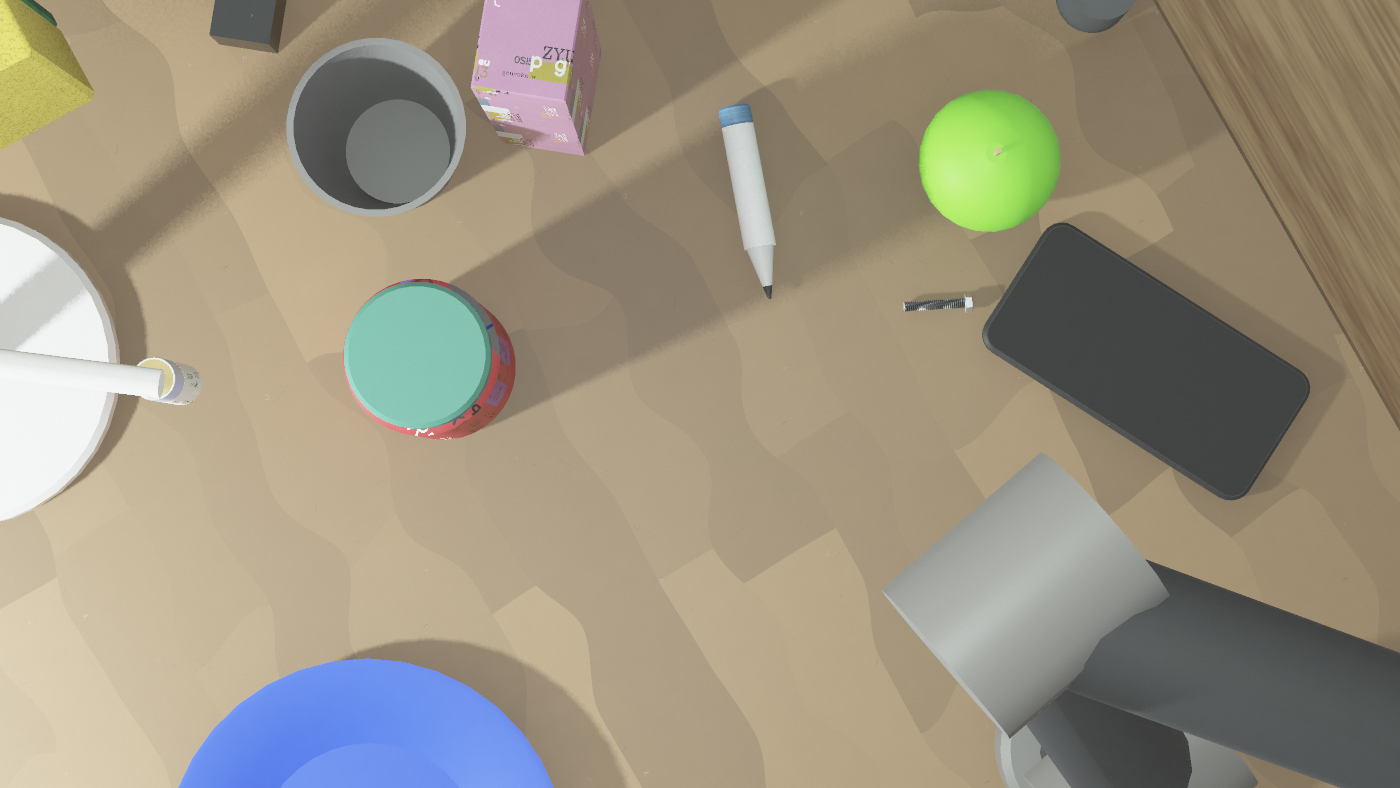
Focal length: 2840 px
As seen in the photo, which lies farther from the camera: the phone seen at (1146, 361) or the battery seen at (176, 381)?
The phone
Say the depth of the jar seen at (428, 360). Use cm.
Approximately 117 centimeters
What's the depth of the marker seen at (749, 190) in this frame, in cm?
Approximately 129 centimeters
